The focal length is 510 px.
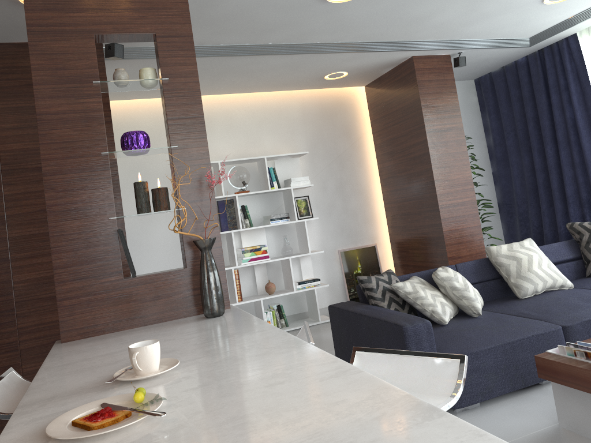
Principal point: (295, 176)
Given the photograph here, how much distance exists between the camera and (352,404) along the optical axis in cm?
99

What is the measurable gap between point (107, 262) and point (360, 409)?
5.21ft

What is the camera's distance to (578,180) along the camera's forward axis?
5343mm

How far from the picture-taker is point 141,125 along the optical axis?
525 cm

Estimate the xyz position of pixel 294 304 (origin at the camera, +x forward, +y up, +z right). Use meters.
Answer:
(5.55, -1.40, -0.02)

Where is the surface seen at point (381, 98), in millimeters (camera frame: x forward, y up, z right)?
(5737, 875, 965)

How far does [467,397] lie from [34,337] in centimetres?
259

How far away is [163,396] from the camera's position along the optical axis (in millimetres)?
1213

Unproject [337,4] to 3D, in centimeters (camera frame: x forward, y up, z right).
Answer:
(354, 119, 29)

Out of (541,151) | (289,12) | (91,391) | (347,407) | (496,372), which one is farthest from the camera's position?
(541,151)

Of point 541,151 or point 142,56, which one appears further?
point 541,151

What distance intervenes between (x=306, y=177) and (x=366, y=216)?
968 millimetres

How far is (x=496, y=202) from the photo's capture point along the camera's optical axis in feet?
21.3

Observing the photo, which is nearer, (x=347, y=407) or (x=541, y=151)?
(x=347, y=407)

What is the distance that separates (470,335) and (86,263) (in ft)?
6.88

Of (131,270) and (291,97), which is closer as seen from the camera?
(131,270)

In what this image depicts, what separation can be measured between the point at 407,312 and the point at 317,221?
2476 mm

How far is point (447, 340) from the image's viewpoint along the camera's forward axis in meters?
2.89

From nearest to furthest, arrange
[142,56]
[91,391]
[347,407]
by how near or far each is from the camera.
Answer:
[347,407] < [91,391] < [142,56]

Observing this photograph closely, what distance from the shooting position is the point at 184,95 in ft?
8.00

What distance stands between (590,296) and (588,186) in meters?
2.30

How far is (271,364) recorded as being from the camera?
4.42 feet

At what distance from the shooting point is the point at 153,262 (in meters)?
5.12
